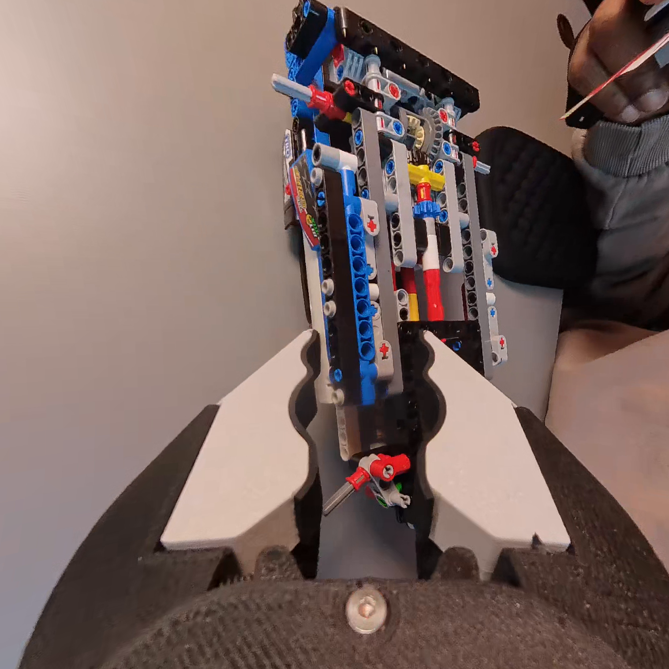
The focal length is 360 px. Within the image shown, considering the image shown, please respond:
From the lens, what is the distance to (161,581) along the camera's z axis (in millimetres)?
56

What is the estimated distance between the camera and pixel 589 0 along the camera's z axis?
1.434ft

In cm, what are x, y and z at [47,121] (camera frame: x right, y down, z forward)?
(-11.1, -8.2, 16.1)

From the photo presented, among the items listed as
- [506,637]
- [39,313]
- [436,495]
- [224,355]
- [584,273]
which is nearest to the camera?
[506,637]

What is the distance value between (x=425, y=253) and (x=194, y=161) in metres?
0.12

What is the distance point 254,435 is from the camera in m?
0.09

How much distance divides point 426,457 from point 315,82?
0.562 feet

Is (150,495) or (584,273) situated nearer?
(150,495)

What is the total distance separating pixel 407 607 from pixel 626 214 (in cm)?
39.2

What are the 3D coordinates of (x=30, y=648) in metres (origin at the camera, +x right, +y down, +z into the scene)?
(-0.042, 0.044, 0.050)

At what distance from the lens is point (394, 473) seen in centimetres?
13.6

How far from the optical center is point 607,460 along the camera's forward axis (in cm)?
24.9

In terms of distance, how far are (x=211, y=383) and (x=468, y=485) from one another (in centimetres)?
13.5

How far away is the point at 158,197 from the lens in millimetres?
175

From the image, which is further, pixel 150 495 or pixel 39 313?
pixel 39 313

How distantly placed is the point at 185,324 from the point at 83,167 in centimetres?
7.3

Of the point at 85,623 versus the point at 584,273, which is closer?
the point at 85,623

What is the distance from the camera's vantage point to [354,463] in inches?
7.80

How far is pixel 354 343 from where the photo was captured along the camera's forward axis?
136mm

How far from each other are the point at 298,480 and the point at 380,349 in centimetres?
7.7

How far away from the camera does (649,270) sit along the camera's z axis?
1.156 feet

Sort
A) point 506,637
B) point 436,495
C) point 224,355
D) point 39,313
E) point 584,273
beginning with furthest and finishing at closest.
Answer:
point 584,273, point 224,355, point 39,313, point 436,495, point 506,637

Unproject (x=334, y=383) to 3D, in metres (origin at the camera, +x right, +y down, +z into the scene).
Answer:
(0.001, 0.020, 0.138)
